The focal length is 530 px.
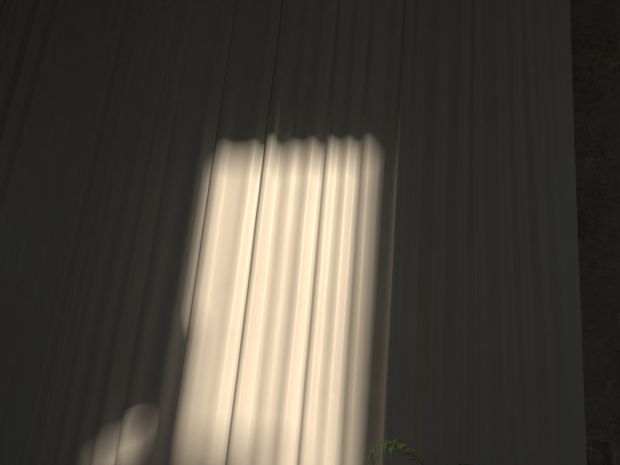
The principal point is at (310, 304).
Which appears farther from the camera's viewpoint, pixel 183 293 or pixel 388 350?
pixel 183 293

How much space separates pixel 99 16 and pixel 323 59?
121 inches

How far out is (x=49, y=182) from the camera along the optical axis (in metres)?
6.14

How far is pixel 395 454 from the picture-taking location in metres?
4.58

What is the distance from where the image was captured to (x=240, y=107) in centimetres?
585

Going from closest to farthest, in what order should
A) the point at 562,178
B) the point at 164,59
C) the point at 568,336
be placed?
the point at 568,336, the point at 562,178, the point at 164,59

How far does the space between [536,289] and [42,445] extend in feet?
16.1

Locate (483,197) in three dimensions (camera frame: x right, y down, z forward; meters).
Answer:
(1.64, -1.01, 5.02)

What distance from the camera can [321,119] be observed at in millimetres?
5626

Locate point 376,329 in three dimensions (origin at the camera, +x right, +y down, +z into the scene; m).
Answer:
(0.62, 0.23, 4.90)

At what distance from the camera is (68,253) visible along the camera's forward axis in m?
5.76

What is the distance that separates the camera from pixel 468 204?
5.00m

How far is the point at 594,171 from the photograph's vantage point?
4.98 metres

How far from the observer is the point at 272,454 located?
4782mm

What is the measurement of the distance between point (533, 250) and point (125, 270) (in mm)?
4053

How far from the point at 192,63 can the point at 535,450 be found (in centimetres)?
540

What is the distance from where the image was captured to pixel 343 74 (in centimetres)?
568

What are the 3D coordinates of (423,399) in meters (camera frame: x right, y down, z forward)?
(0.98, 0.83, 4.61)

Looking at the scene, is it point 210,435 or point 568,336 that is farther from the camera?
point 210,435

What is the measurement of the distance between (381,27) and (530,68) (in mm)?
1613

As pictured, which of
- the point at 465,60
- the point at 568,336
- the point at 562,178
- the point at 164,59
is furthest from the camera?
the point at 164,59

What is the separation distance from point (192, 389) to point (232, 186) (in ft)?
7.05

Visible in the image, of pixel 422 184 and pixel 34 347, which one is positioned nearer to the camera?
pixel 422 184
